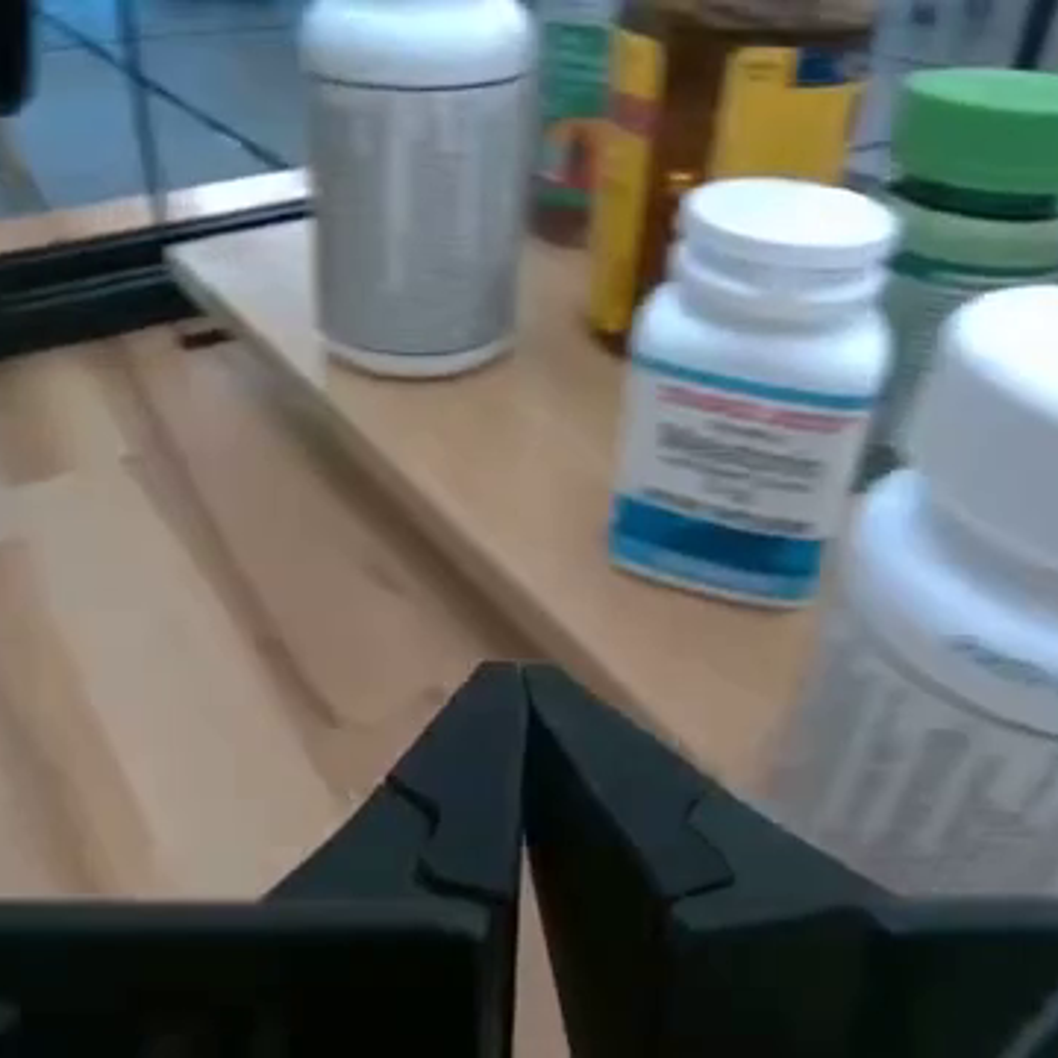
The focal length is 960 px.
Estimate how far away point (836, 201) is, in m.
0.192
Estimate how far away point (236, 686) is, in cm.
25.9
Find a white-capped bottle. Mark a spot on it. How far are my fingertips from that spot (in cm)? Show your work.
Where the fingertips would meet: at (530, 701), depth ≈ 10.9 cm
White-capped bottle: at (421, 63), depth ≈ 24.7 cm
Ahead = object depth − fingertip depth = 24.7 − 10.9 = 13.8 cm
Right of the fingertips ≈ -1.5 cm
Down from the fingertips ≈ -14.2 cm
Straight-line distance = √(ahead² + right² + down²) = √(13.8² + (-1.5)² + (-14.2)²) = 19.9 cm
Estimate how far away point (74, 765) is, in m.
0.237
